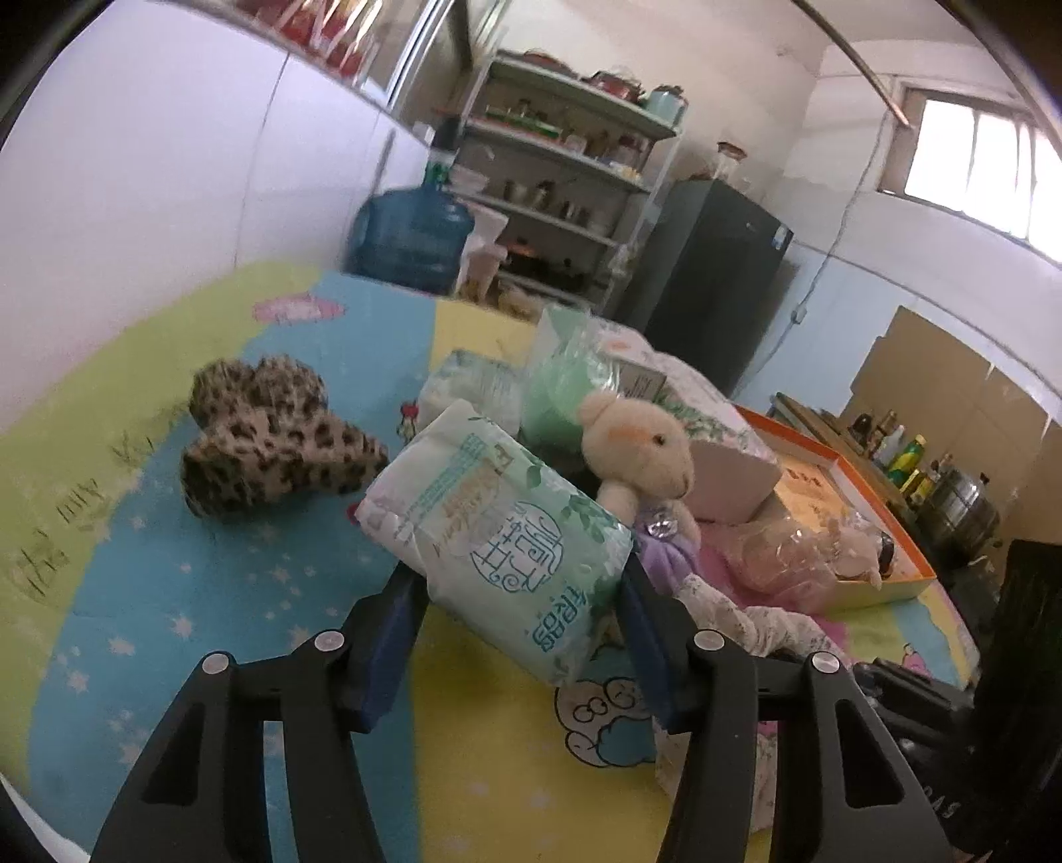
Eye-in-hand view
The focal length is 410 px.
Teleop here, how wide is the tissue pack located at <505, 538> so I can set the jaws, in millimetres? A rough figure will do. Roughly 48 mm.
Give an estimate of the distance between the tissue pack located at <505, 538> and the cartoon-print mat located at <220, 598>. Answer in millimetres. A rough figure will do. 99 mm or so.
